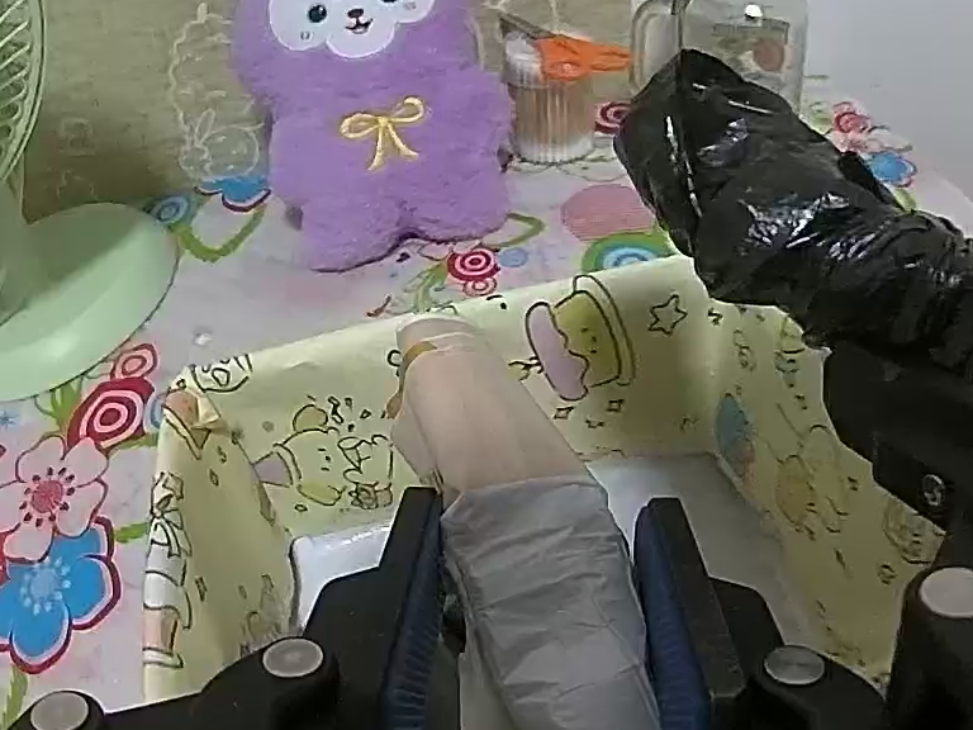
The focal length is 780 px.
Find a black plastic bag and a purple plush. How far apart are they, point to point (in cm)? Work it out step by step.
Black plastic bag: at (789, 223), depth ~ 11.5 cm
Purple plush: at (352, 34), depth ~ 38.1 cm
Offset in the image plane ~ 18.7 cm
Depth offset = 38.1 - 11.5 = 26.6 cm
Straight-line distance = sqrt(offset in the image plane**2 + depth offset**2) = sqrt(18.7**2 + 26.6**2) = 32.5 cm
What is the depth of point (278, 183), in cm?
40.6
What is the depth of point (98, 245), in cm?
42.7
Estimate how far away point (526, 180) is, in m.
0.477
